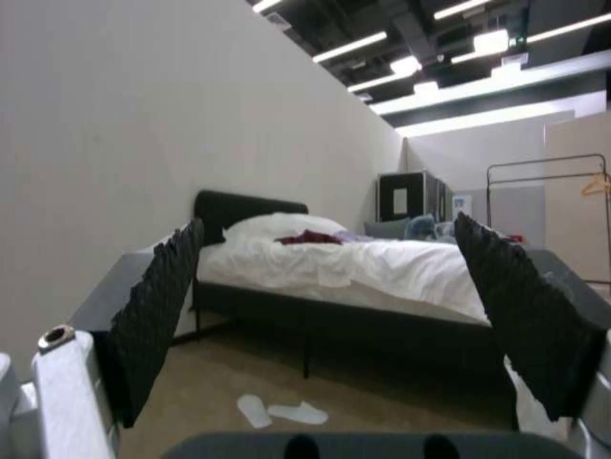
shallower of the surface at (238, 116) and the surface at (302, 168):
the surface at (238, 116)
range the surface at (197, 334) to the surface at (52, 316):
92 centimetres
distance camera to the surface at (46, 128):
160 centimetres
the surface at (315, 182) vs the surface at (90, 138) nearer:
the surface at (90, 138)
